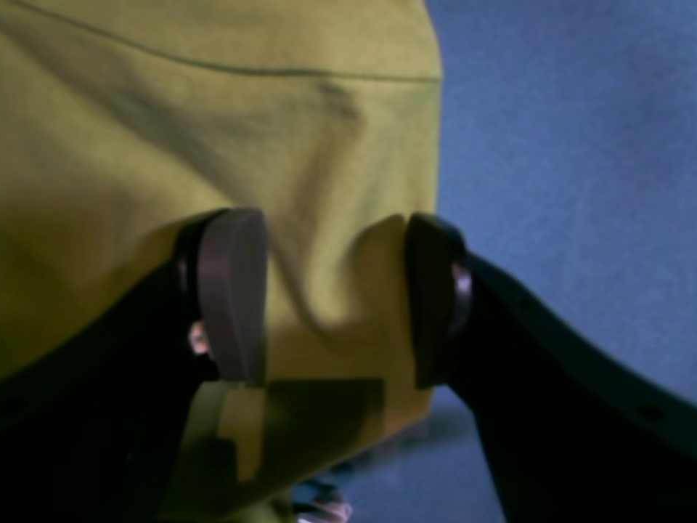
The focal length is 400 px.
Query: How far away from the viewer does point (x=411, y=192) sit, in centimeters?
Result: I'd say 10.7 centimeters.
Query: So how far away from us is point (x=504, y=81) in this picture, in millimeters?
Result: Around 108 millimeters.
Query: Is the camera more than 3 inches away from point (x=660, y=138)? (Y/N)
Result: Y
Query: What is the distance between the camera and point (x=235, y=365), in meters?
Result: 0.087 meters.
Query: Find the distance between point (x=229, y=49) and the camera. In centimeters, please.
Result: Depth: 10.3 centimeters.
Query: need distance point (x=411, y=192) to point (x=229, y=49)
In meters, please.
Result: About 0.061 meters, straight-line.
